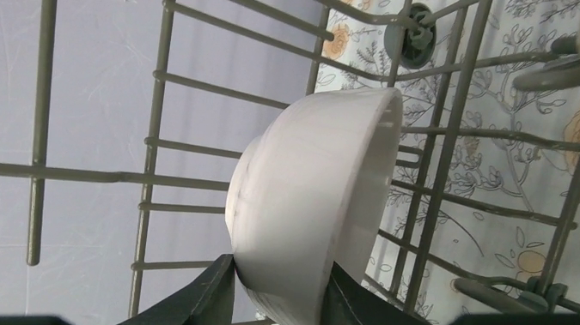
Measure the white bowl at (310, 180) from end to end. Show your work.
Physical size ~ 8.4 cm
Edges: (271, 317), (338, 92)
Size in the image = sqrt((338 - 271)**2 + (317 - 92)**2) = 235 px
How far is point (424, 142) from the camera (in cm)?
23.7
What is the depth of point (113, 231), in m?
0.351
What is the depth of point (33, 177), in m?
0.136
